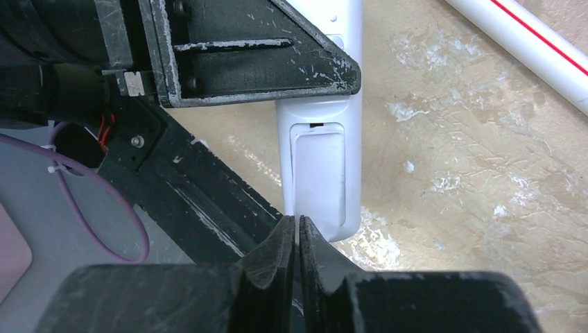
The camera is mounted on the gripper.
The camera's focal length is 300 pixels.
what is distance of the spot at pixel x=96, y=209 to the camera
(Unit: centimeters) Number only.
36.3
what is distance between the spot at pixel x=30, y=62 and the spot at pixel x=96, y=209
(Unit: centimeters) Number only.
26.0
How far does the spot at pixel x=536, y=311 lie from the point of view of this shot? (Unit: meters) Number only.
0.233
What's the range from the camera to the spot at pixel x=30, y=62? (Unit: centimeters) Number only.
15.1
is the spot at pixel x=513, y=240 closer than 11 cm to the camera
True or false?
false
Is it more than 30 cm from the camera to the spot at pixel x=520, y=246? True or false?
false
